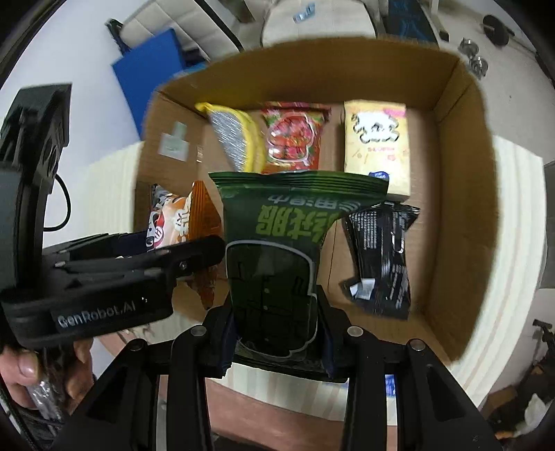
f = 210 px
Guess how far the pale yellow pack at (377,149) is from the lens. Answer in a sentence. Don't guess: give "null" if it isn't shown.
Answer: The distance between the camera and the pale yellow pack at (377,149) comes out to 16.8 centimeters.
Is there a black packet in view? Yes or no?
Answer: yes
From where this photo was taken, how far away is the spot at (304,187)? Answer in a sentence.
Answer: From the lens, the spot at (304,187) is about 7.5 centimeters away.
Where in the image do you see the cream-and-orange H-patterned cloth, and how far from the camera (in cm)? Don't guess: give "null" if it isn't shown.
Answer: null
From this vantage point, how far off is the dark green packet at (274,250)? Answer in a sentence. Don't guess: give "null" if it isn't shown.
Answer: From the lens, the dark green packet at (274,250) is about 7.9 centimeters away.
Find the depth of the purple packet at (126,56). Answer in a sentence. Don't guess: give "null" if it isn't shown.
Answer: null
